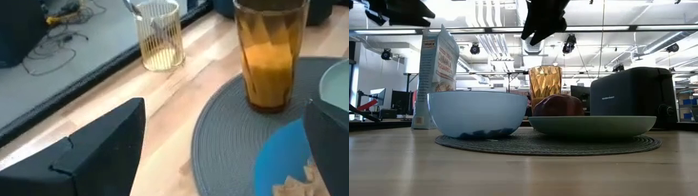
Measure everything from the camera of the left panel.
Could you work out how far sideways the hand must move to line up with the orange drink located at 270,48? Right by 7.7 cm.
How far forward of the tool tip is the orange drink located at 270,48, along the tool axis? Roughly 25.3 cm.
